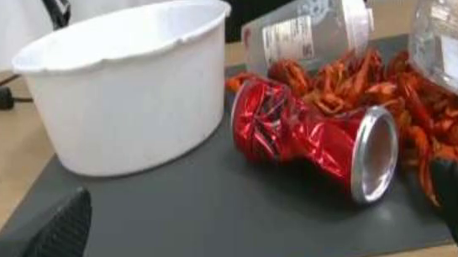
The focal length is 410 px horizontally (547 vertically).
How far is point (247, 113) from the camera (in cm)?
34.4
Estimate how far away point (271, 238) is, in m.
0.28
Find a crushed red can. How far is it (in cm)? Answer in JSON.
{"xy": [275, 128], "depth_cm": 33.2}
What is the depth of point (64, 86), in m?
0.35
